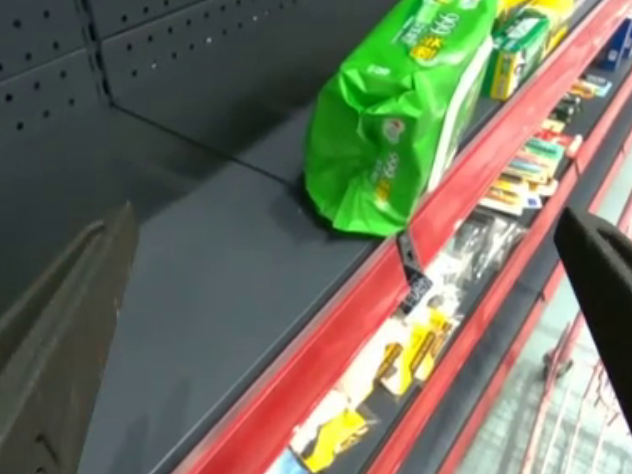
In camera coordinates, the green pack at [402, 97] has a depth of 30.0 centimetres.
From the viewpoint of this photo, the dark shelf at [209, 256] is 35.9 centimetres away.
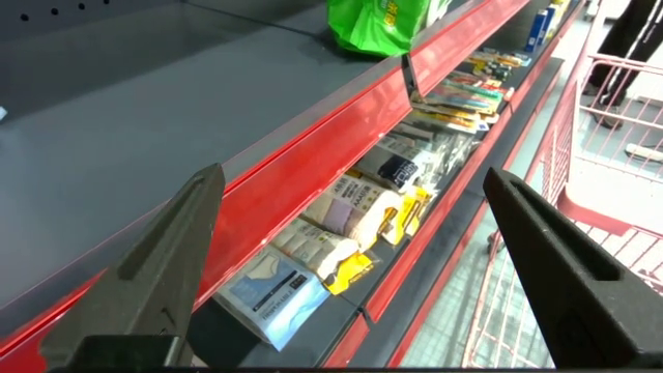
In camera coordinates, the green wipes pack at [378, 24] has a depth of 26.8 centimetres.
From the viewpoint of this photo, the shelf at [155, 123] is 21.8 centimetres away.
